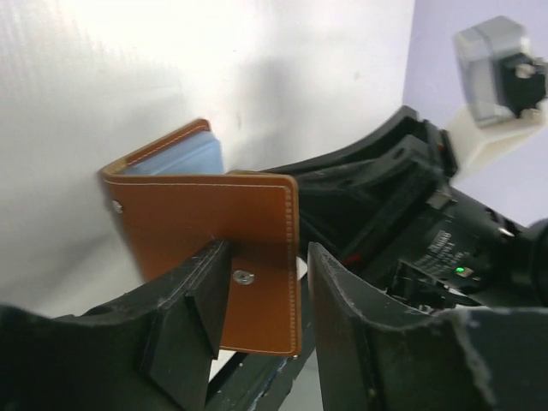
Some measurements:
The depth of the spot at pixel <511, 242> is 18.7cm.
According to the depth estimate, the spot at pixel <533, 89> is 13.9cm from the camera.
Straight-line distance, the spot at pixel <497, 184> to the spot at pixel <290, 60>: 58.8cm.
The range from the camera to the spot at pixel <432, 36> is 62.2cm.
